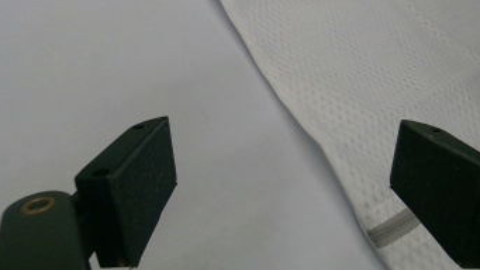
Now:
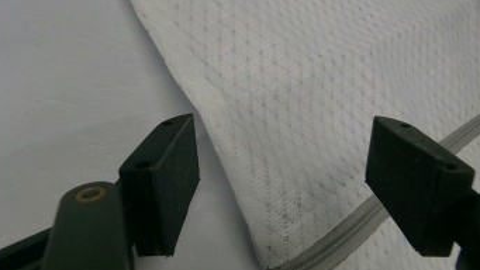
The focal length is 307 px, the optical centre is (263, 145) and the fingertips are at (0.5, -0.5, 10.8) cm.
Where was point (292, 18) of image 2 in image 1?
[362, 91]
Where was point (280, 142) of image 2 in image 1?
[366, 161]
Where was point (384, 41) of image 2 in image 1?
[424, 98]
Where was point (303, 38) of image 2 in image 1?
[370, 102]
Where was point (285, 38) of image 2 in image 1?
[360, 103]
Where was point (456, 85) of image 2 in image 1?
out of view
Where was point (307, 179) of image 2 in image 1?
[380, 186]
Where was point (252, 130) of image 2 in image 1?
[349, 153]
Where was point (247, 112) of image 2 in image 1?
[344, 145]
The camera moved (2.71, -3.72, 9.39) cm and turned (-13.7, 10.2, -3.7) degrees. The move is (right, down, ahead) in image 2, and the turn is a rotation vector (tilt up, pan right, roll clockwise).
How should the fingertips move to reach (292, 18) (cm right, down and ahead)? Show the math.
Same point in image 1: (362, 91)
Lens distortion: small
Without the rotation = (362, 91) rotated by (13.7, -10.2, 3.7) degrees = (315, 20)
Shift in x = 315 - 292 = 23 px
Pixels from centre = 315 - 263 = 52 px
Depth = (focal length * move right - pixels from centre * move ahead) / shift = (307 * 2.71 - 52 * 9.39) / 23 = (831.97 - 488.28) / 23 = 343.69 / 23 = 14.9 cm
Right of the camera = (x - centre x) * depth / focal length = (292 - 263) * 14.9 / 307 = 1.4 cm
Down from the camera = (y - centre y) * depth / focal length = (18 - 145) * 14.9 / 307 = -6.2 cm
From the fingertips = (right, down, depth) - fingertips = (1.4, -6.2, 14.9) - (0.5, -0.5, 10.8) = (0.9, -5.7, 4.1) cm
Between the fingers? no
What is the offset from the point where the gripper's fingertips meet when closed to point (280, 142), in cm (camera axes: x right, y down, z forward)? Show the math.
Same point in image 1: (366, 161)
Lens distortion: small
Without the rotation = (366, 161) rotated by (13.7, -10.2, 3.7) degrees = (310, 92)
Shift in y = 92 - 142 = -50 px
Pixels from centre = 92 - 145 = -53 px
Depth = (focal length * move down - pixels from centre * move ahead) / shift = (307 * (-3.72) - (-53) * 9.39) / (-50) = (-1142.04 - (-497.67)) / (-50) = -644.37 / (-50) = 12.9 cm
Right of the camera = (x - centre x) * depth / focal length = (280 - 263) * 12.9 / 307 = 0.7 cm
Down from the camera = (y - centre y) * depth / focal length = (142 - 145) * 12.9 / 307 = -0.1 cm
From the fingertips = (right, down, depth) - fingertips = (0.7, -0.1, 12.9) - (0.5, -0.5, 10.8) = (0.2, 0.4, 2.1) cm
Between the fingers? no
